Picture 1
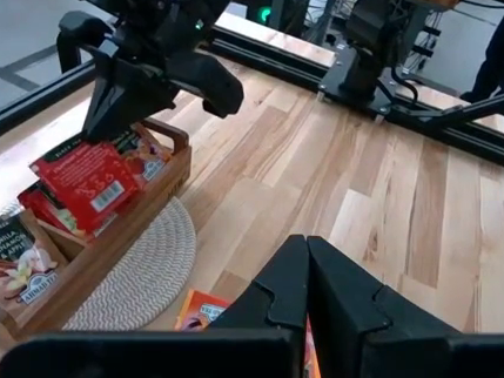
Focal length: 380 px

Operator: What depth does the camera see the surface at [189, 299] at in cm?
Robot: 35.8 centimetres
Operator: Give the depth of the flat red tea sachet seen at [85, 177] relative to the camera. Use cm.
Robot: 33.9 centimetres
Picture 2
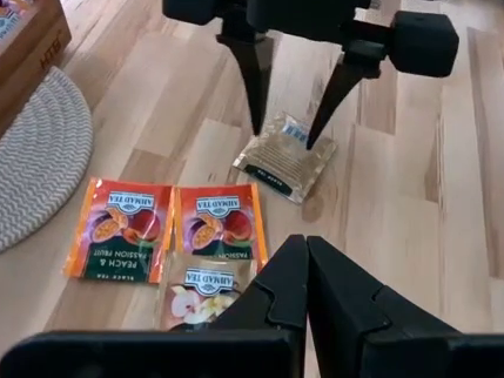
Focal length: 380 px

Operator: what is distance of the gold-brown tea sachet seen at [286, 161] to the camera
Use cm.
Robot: 32.7 centimetres
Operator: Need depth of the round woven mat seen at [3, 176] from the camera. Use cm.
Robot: 28.2 centimetres
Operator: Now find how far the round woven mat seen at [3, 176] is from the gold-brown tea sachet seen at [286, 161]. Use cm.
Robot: 21.2 centimetres
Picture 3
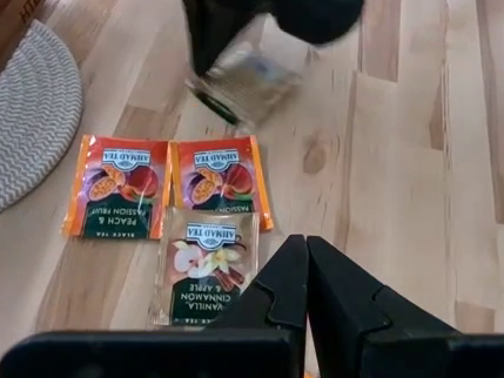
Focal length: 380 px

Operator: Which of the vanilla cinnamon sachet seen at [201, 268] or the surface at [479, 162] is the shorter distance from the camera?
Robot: the vanilla cinnamon sachet seen at [201, 268]
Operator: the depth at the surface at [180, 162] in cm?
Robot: 28.1 centimetres
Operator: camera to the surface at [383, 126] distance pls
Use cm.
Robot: 32.0 centimetres
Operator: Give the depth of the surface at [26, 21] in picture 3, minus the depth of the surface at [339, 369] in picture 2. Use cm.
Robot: 23.8 centimetres
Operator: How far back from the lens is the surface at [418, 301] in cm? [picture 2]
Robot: 28.1 centimetres
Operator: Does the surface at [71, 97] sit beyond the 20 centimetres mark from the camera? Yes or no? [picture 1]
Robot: yes
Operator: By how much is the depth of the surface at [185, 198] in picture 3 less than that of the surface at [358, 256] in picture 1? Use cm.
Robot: 15.7 centimetres
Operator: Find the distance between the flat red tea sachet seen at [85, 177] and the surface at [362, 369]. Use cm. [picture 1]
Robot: 32.5 centimetres
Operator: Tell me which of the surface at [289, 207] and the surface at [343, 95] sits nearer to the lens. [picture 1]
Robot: the surface at [289, 207]
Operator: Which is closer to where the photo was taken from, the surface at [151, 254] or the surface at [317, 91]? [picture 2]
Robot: the surface at [151, 254]
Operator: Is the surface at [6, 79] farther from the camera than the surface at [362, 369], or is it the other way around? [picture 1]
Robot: the surface at [6, 79]
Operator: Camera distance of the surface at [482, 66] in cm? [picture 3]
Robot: 36.5 centimetres
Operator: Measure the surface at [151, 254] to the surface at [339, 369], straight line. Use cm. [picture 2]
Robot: 21.7 centimetres
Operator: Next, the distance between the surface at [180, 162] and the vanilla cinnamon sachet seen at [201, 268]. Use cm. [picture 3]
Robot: 8.0 centimetres
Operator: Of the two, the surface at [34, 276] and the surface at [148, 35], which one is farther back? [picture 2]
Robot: the surface at [148, 35]
